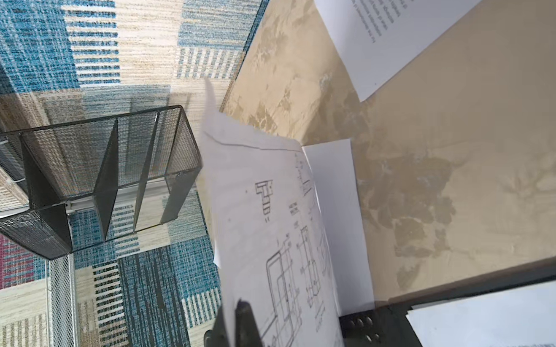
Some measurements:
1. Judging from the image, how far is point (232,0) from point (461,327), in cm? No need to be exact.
Approximately 41 centimetres.
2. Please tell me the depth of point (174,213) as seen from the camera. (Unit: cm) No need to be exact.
Point (174,213) sits about 66 centimetres away.
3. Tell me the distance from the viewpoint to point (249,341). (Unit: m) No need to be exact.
Roughly 0.08 metres.
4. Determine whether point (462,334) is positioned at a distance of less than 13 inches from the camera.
yes
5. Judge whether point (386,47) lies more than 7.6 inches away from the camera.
yes
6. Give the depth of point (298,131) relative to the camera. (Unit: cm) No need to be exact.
I'd say 36 centimetres.
